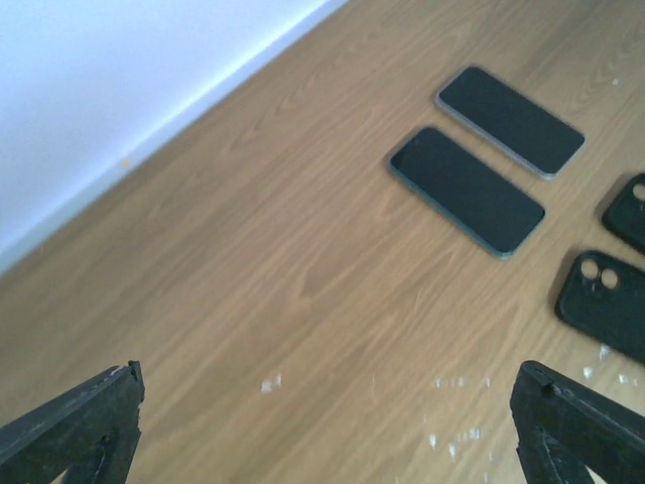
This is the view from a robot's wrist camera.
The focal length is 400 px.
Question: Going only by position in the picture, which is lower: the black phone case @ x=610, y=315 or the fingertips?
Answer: the fingertips

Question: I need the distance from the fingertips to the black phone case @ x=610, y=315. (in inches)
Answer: about 13.3 inches

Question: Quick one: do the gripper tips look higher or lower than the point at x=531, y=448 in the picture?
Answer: higher

